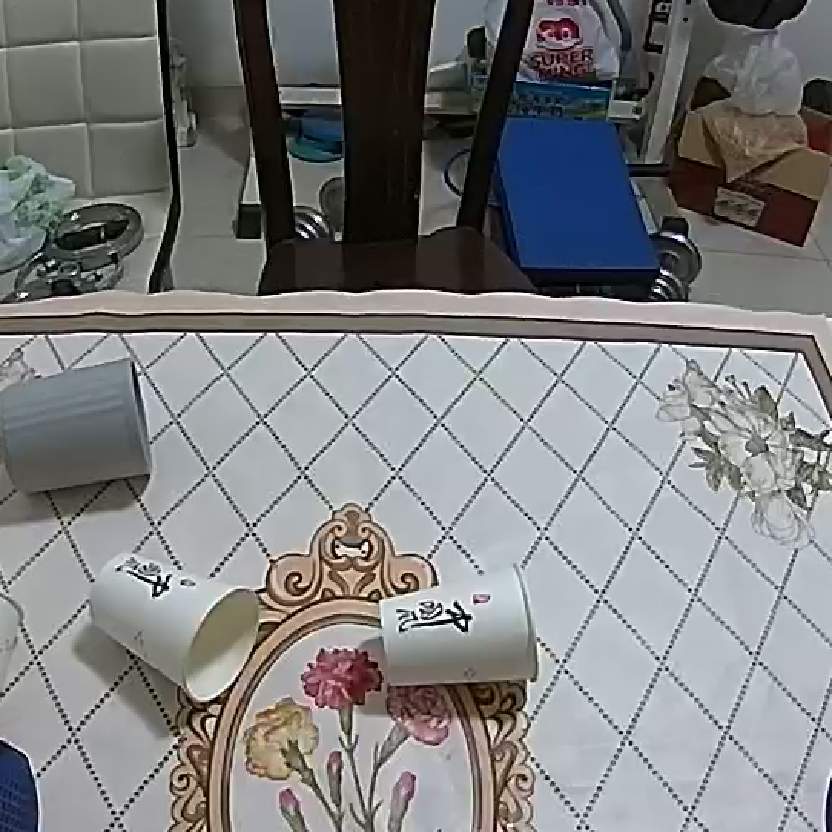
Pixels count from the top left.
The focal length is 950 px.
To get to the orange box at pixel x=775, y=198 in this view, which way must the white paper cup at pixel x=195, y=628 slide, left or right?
right

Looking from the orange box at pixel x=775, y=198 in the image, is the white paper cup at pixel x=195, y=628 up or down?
down

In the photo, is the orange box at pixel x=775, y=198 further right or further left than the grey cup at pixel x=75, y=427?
right

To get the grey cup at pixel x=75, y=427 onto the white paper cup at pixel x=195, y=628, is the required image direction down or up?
down

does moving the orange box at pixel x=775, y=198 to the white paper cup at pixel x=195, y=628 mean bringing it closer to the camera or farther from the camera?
closer

